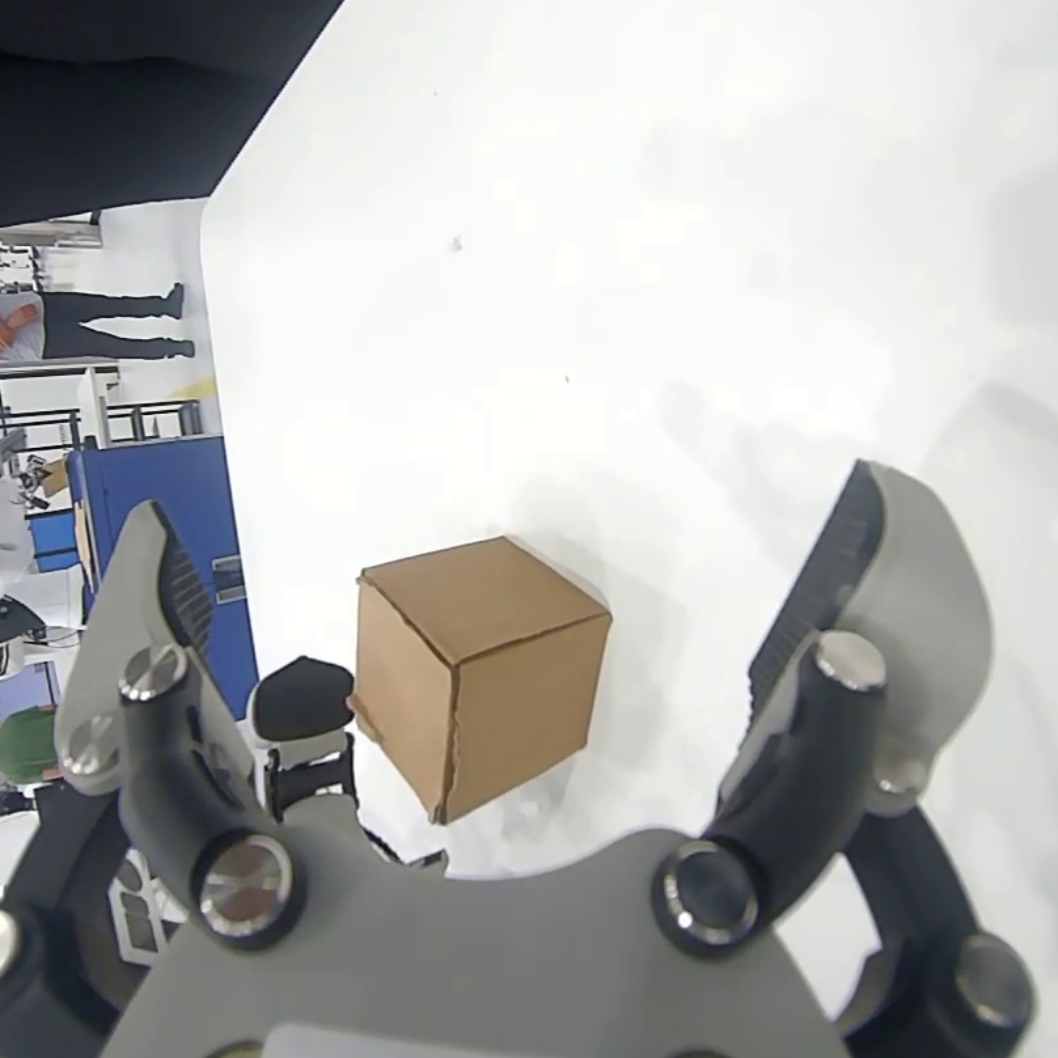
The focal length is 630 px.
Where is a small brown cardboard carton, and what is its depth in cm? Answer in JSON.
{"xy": [478, 644], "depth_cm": 23.4}
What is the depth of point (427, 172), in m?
0.328
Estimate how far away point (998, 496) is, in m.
0.156
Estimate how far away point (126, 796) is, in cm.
6.5
